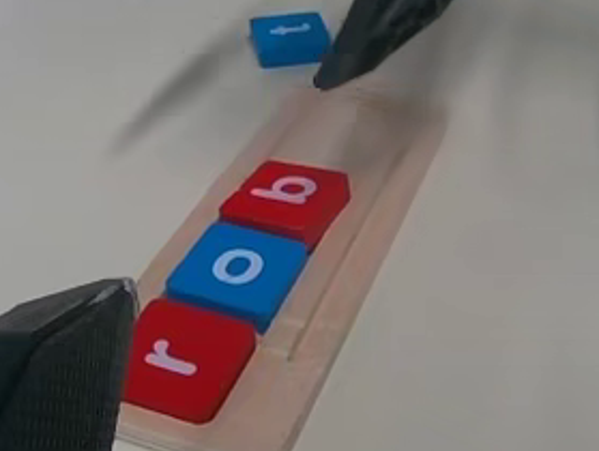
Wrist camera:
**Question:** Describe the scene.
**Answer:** A light wooden tray holding a row of lettered tiles lies on a pale surface, with another tile lying beyond its far end. Dark gripper fingers reach in from the left and the top of the view.

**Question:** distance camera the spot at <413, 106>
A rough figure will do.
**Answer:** 321 millimetres

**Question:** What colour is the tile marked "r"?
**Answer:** Red

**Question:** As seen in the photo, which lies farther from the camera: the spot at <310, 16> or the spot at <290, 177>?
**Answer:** the spot at <310, 16>

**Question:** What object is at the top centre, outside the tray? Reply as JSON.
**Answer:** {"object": "letter tile"}

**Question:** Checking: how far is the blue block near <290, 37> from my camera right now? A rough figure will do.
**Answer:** 350 millimetres

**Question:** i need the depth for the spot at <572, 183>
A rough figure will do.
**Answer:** 281 millimetres

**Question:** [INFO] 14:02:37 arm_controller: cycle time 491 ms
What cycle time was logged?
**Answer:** The logged cycle time was 491 ms.

